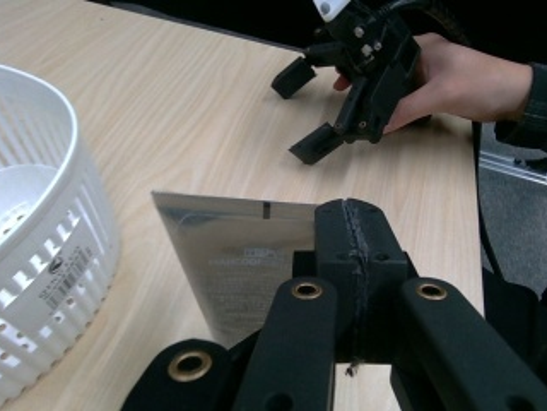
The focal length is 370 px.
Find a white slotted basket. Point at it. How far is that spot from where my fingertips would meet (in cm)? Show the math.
Where the fingertips would meet: at (344, 230), depth ≈ 11.4 cm
White slotted basket: at (35, 238), depth ≈ 14.6 cm
Ahead = object depth - fingertip depth = 14.6 - 11.4 = 3.2 cm
Right of the fingertips ≈ -12.0 cm
Down from the fingertips ≈ 0.6 cm
Total distance = sqrt(ahead^2 + right^2 + down^2) = sqrt(3.2^2 + (-12.0)^2 + 0.6^2) = 12.4 cm
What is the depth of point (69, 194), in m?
0.16
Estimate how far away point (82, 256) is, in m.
0.18
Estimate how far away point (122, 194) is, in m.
0.28
